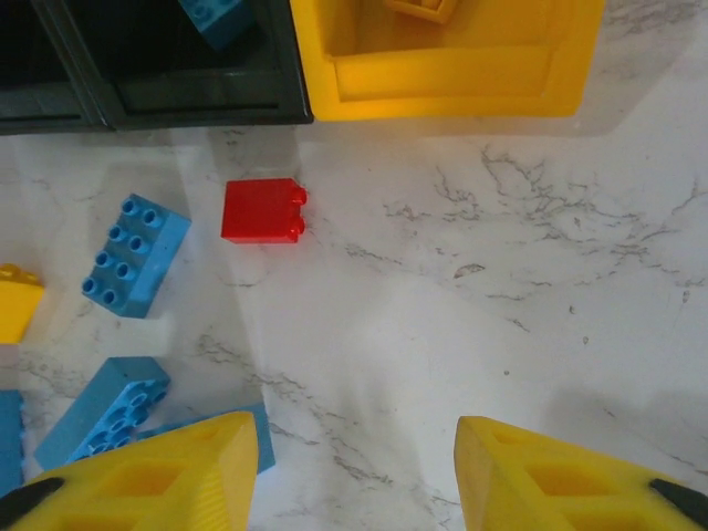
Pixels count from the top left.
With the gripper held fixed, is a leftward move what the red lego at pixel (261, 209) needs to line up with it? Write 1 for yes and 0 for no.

0

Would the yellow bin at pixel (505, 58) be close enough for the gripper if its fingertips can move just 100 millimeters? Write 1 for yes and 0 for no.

0

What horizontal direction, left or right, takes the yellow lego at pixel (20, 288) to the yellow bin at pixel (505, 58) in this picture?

right

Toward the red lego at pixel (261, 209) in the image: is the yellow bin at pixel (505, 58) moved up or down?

down

